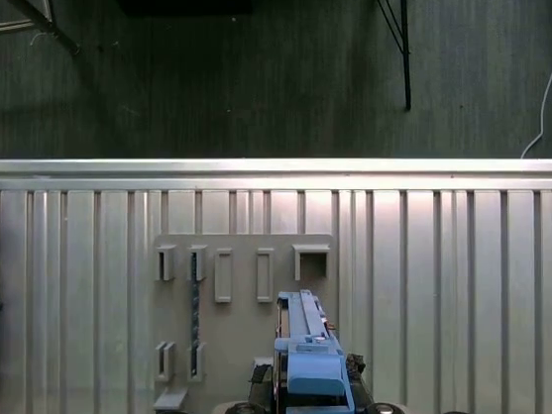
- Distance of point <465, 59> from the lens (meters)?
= 1.29
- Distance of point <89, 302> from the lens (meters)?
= 0.45
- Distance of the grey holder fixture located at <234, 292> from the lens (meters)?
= 0.44
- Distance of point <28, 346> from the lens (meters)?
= 0.45
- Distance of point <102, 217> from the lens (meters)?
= 0.46
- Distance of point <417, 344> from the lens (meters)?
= 0.45
